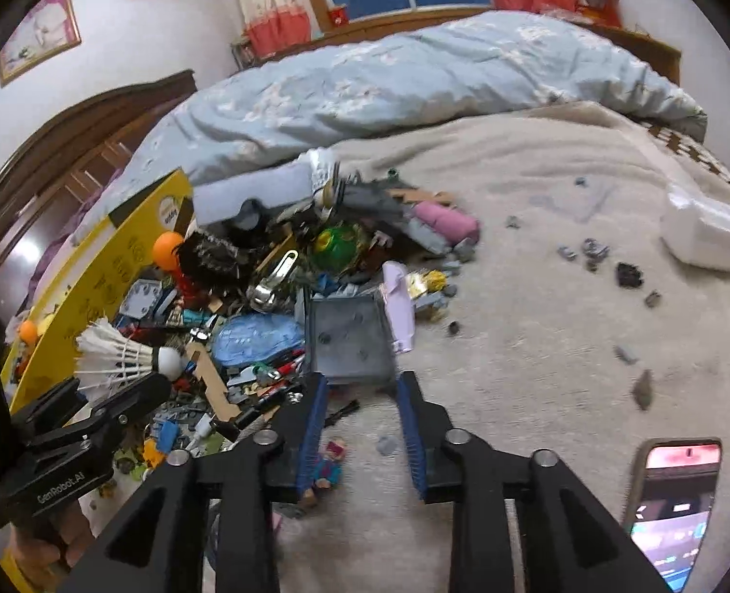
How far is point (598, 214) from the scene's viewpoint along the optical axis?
19.6 centimetres

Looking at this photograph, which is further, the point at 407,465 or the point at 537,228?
the point at 537,228

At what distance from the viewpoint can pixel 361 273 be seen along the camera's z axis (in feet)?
0.683

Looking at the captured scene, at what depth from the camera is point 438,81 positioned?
392 mm

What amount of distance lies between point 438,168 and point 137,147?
1.564m

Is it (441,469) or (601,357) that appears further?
(601,357)

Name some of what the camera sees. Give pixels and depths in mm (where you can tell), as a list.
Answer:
- white foam block (707, 231)
- phone (673, 506)
- grey square plate (350, 342): 162 mm

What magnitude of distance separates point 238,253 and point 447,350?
18.2cm

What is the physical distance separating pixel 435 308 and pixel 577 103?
45.6 centimetres

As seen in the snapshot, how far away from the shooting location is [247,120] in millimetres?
537

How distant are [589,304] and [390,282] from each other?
131 millimetres

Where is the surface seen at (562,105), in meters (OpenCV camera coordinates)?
(0.319, -0.312, 0.326)

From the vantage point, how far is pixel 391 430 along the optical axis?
0.459 ft

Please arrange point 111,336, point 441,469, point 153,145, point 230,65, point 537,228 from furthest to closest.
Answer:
point 230,65 > point 153,145 > point 537,228 > point 111,336 > point 441,469

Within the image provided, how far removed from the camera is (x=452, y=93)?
0.383 meters

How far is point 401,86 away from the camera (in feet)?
1.357

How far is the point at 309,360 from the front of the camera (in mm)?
154

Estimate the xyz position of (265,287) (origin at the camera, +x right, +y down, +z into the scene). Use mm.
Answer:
(-69, -6, 197)
